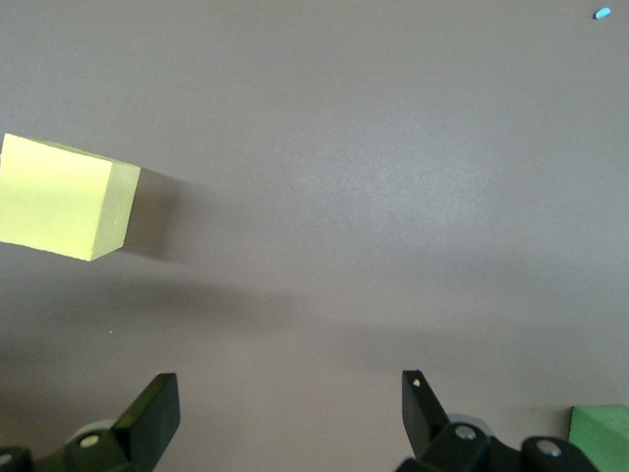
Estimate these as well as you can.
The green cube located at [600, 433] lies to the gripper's right.
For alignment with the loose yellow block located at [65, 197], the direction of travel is left.
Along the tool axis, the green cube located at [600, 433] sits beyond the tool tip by seventeen centimetres.
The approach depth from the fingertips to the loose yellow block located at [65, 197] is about eight centimetres.
